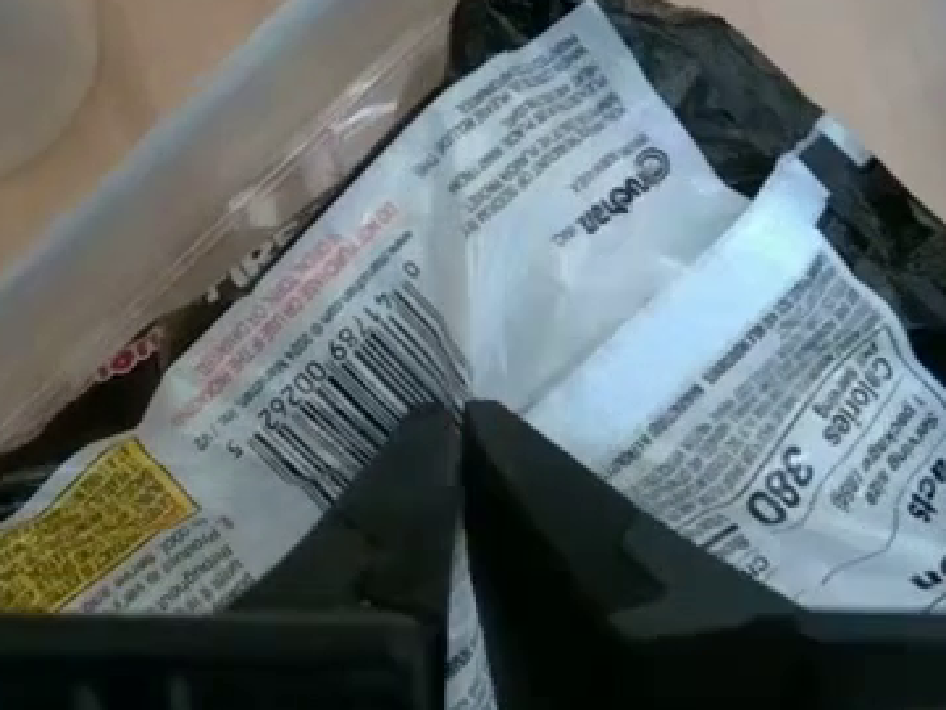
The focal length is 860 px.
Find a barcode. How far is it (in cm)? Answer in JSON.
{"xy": [387, 369], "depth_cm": 11.8}
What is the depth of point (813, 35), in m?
0.139
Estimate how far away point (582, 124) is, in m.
0.120
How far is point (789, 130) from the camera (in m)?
0.124
